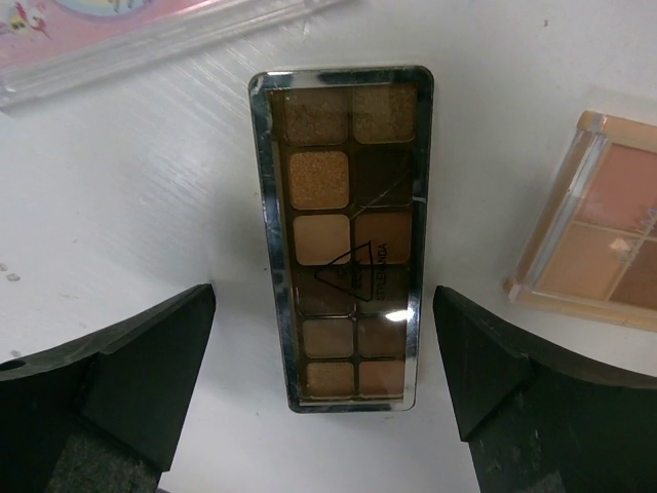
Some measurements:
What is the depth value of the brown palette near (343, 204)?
approximately 13cm
